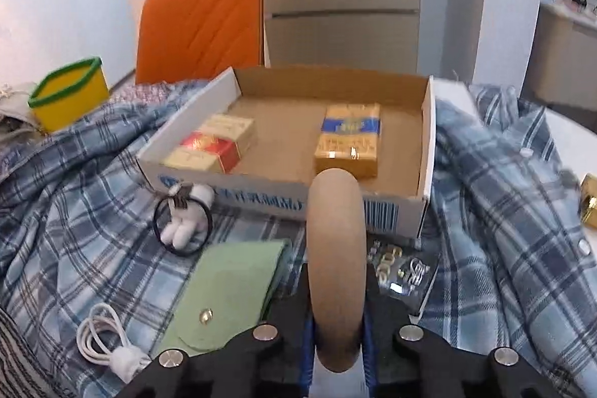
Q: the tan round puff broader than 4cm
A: no
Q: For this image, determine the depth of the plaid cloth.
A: Roughly 18.8cm from the viewpoint.
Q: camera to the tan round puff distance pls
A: 8.9cm from the camera.
